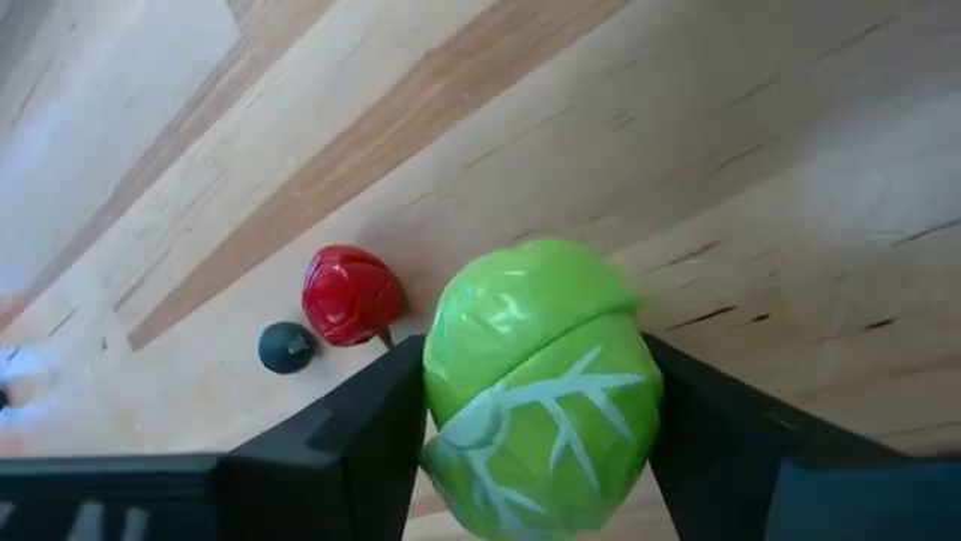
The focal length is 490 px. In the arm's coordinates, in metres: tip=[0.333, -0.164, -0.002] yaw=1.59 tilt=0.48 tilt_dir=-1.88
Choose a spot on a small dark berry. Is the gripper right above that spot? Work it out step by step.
Small dark berry: pixel (286, 347)
Going straight down, the gripper lands at: (534, 355)
Error right in the image ~ -0.073 m
Error up in the image ~ -0.009 m
Image right, in the arm's axes = (cos(yaw), sin(yaw)) = (cos(1.59), sin(1.59)) = (-0.019, 1.000)
Image up, in the arm's axes = (-sin(yaw), cos(yaw)) = (-1.000, -0.019)
Move = error right * image right + error up * image up = -0.073 * (-0.019, 1.000) + (-0.009) * (-1.000, -0.019) = (0.010, -0.073) m
Goal = tip + move = (0.333, -0.164) + (0.010, -0.073) = (0.343, -0.237) m
Distance to move = sqrt(0.010**2 + (-0.073)**2) = 0.074 m
Lined up (within 0.02 m)? 0.074 >= 0.02, so no
